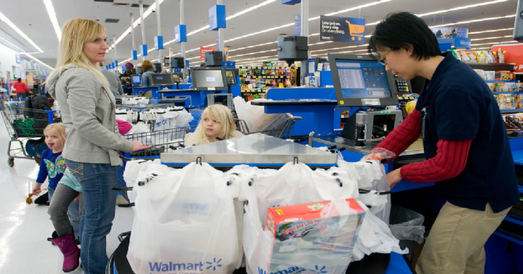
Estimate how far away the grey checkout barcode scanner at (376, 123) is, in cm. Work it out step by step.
Endpoints: (345, 123), (402, 121)
Physical size ≈ 34.9 cm
Size in the image = sqrt((402 - 345)^2 + (123 - 121)^2) = 57 px
Focal length ≈ 330 px
Distance = focal length * physical size / size in the image = 330 * 34.9 / 57 = 202.1 cm
